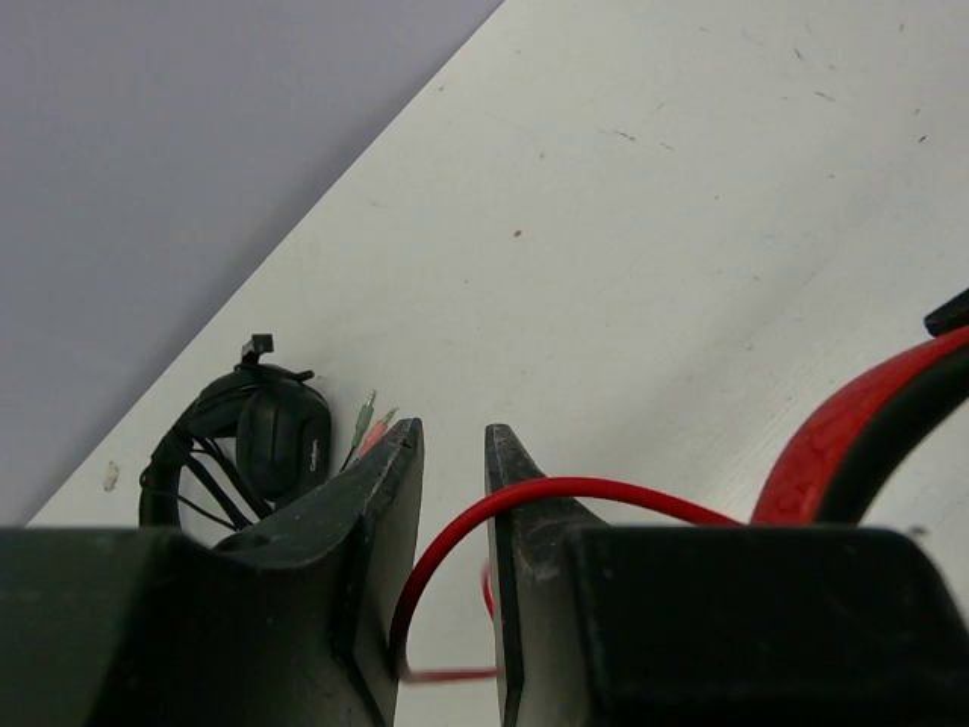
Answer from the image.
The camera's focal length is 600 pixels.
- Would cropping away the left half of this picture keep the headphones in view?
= no
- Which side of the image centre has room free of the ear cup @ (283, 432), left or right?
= right
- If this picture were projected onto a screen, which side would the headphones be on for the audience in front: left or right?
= left
